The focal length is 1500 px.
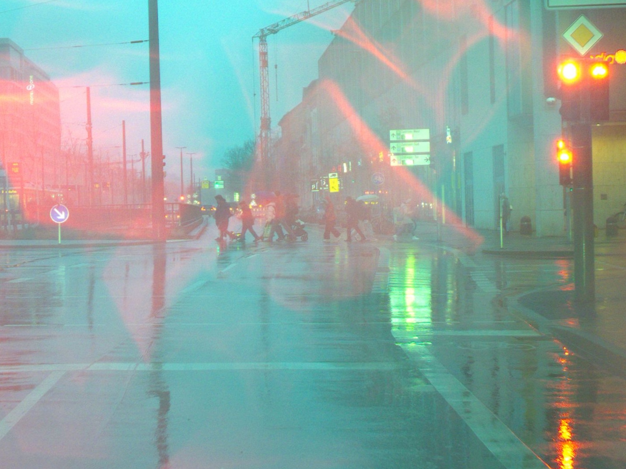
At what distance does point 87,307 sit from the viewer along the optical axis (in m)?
49.2

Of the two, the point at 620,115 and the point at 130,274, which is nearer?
the point at 130,274

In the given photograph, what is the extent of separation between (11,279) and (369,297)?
21923 millimetres

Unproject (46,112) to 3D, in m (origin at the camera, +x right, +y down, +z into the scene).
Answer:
(-8.74, -3.99, 48.92)

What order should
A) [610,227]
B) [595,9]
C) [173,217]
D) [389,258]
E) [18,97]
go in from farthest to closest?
[389,258], [610,227], [173,217], [18,97], [595,9]

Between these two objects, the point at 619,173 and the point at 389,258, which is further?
the point at 389,258

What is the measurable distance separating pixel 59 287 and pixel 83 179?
11.9 ft

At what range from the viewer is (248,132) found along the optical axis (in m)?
66.6

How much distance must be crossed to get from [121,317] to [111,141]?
575 cm

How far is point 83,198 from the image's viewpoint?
49.3m

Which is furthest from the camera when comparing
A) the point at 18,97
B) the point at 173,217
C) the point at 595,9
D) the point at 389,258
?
the point at 389,258

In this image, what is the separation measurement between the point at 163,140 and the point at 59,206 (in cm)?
406

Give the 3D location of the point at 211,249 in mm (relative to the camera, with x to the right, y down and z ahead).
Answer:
(-3371, 488, 49738)

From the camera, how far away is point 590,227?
60878 mm

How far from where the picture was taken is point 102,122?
49.2 metres

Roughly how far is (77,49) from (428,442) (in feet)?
86.4

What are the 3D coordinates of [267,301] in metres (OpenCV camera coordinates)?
(-2.04, 2.98, 66.87)

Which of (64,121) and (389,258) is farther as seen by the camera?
(389,258)

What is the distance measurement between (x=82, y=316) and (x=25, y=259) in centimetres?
265

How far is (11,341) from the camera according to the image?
48.8 meters

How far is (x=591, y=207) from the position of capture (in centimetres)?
6088

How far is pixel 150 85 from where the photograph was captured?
49393mm

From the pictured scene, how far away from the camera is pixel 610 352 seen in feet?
47.2
